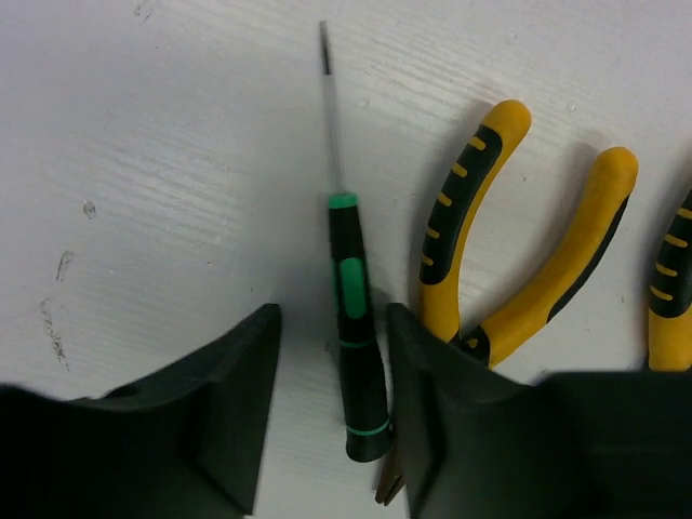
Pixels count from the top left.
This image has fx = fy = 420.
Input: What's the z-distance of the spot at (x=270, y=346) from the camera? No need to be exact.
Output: Around 14 centimetres.
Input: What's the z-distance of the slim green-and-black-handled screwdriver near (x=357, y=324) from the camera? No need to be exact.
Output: Around 14 centimetres.
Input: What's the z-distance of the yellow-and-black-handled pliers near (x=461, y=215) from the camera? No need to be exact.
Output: Around 12 centimetres.
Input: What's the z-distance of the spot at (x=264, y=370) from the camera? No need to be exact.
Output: Around 13 centimetres.
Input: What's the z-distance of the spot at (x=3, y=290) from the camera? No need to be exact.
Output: Around 14 centimetres.
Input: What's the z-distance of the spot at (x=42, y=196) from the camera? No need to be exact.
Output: Around 13 centimetres.
